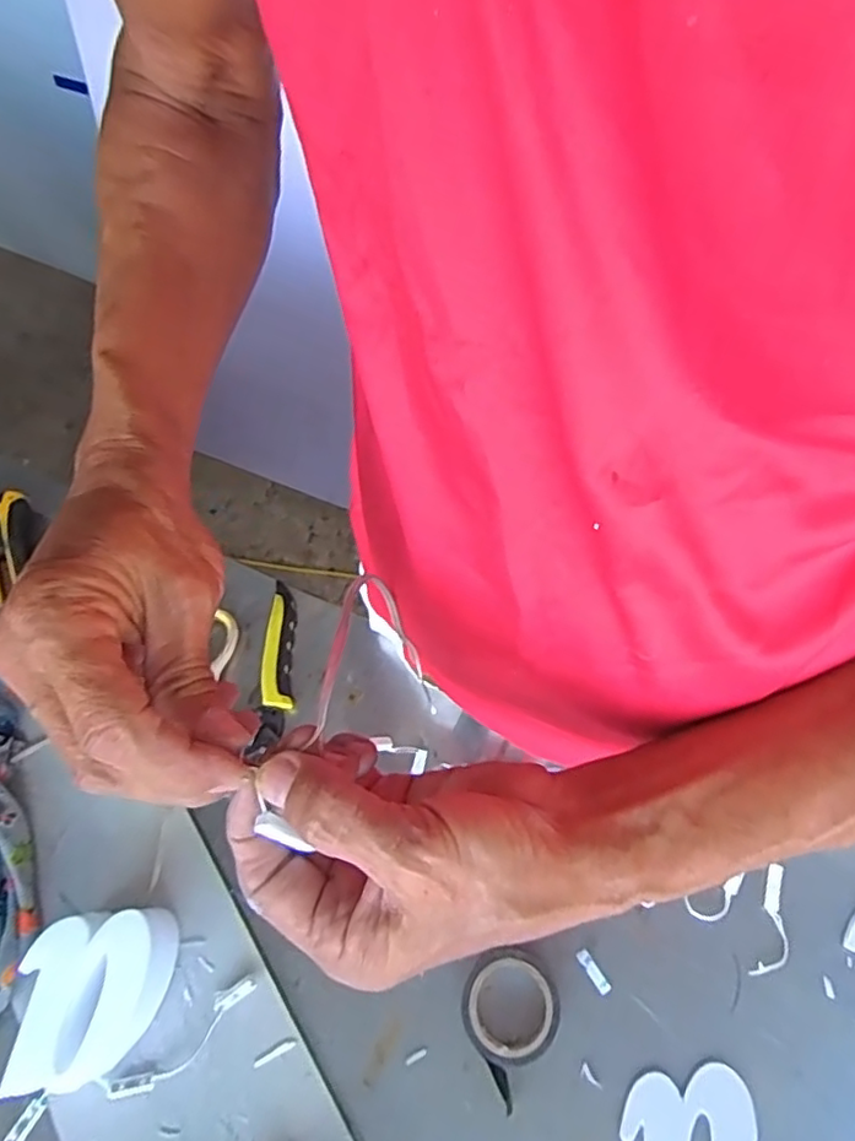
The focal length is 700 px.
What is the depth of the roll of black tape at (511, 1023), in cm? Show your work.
Opposite edges: (516, 950), (509, 1116)
Real span ≈ 9.6 cm
Apparent span = √((516 - 509)² + (1116 - 950)²) = 166 px
Distance from the camera = focal length × real span / apparent span = 700 × 9.6 / 166 = 40.5 cm
